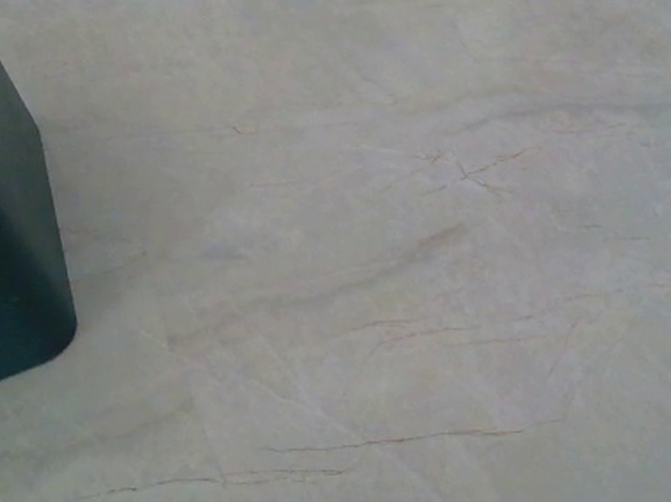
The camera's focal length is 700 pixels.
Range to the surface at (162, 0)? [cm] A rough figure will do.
33 cm
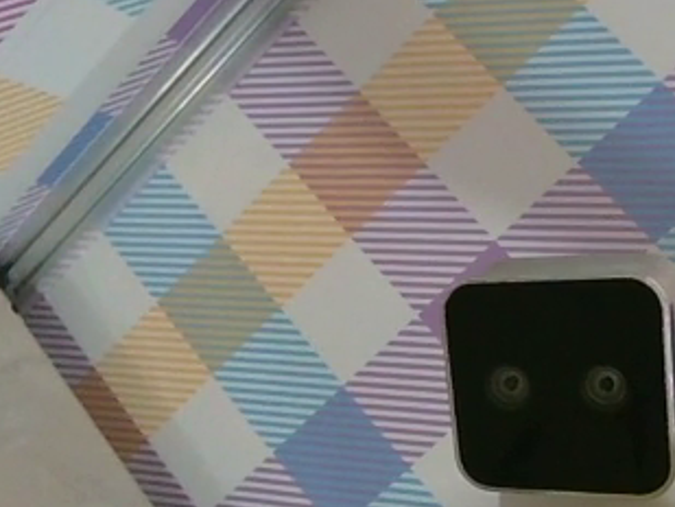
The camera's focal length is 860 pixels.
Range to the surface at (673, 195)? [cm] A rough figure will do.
62 cm
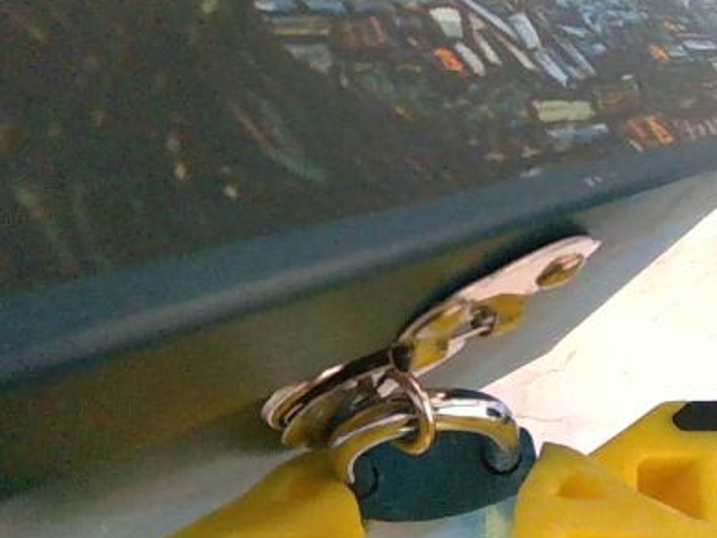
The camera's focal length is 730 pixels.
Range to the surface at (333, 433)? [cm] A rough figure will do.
8 cm
